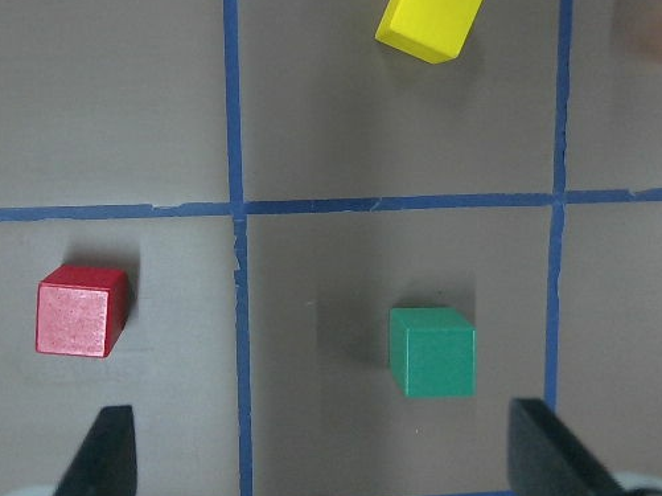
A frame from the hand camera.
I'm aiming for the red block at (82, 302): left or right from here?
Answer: Left
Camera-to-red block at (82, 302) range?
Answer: 40.4 centimetres
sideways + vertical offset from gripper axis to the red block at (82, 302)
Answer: 13.7 centimetres left; 4.0 centimetres down
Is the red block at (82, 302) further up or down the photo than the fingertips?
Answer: Up
